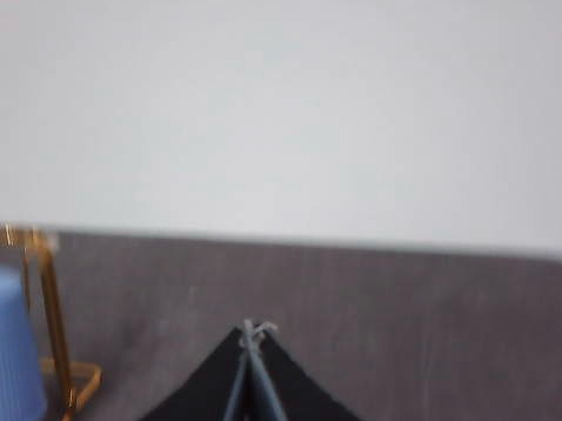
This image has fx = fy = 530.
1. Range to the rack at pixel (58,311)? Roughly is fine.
40 cm
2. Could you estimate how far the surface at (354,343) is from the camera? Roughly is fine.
56 cm
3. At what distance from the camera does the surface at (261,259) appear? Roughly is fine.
75 cm
